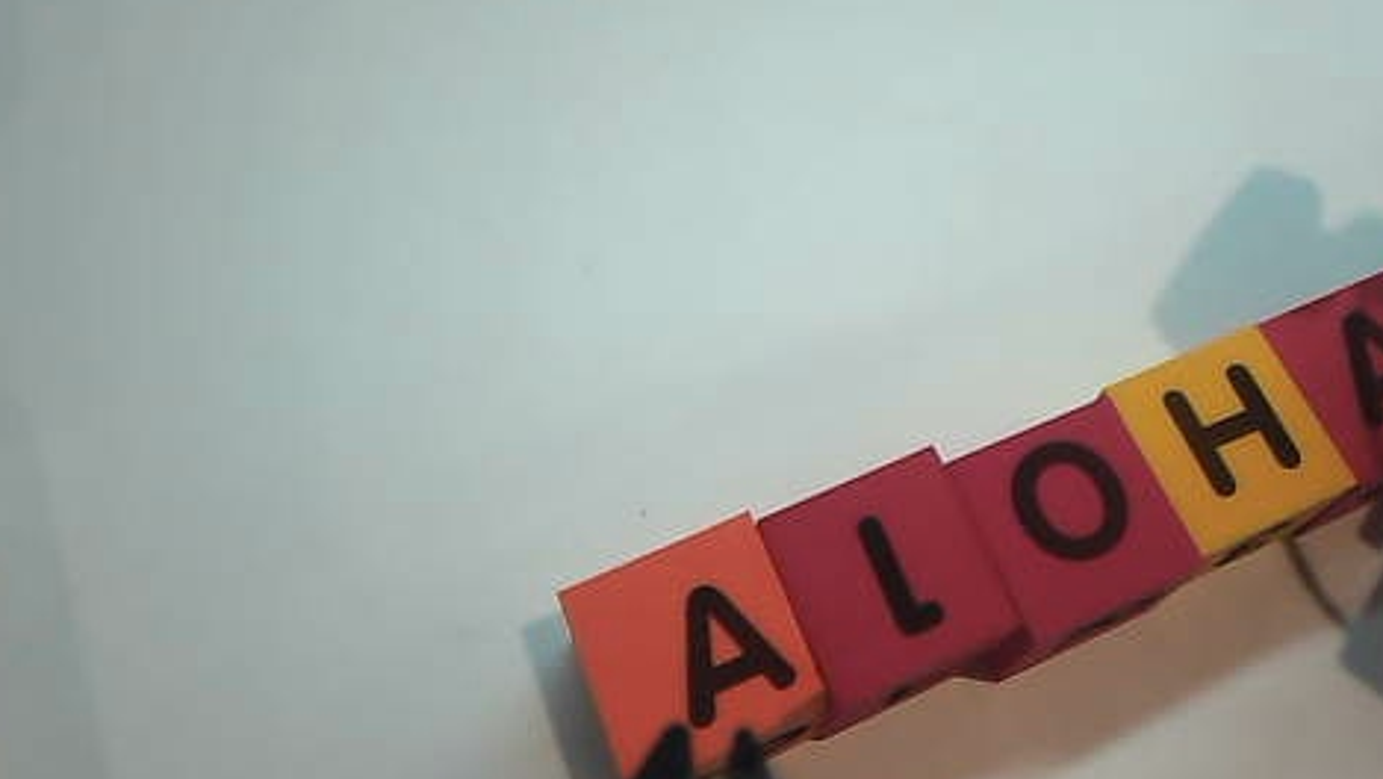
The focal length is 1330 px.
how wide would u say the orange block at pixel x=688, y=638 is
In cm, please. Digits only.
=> 5.0
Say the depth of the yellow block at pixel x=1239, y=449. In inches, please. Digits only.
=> 14.3
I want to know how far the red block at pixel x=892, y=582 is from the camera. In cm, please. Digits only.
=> 33.6
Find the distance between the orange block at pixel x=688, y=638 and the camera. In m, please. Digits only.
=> 0.326
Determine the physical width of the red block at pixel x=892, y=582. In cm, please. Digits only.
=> 5.0
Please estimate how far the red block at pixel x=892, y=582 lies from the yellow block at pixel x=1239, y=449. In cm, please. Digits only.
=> 10.3
